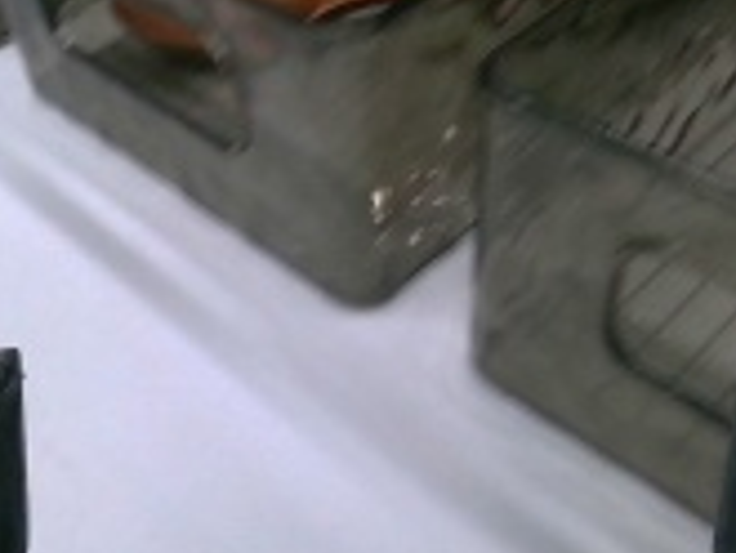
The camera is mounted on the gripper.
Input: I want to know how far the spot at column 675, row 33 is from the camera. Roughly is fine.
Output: 10 in.
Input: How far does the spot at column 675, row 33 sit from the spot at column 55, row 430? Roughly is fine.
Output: 7 in.
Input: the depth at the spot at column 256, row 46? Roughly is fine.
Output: 8 in.
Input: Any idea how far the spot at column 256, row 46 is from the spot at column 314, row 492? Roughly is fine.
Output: 4 in.
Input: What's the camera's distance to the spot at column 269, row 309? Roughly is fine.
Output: 9 in.
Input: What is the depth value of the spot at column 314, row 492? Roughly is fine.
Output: 8 in.
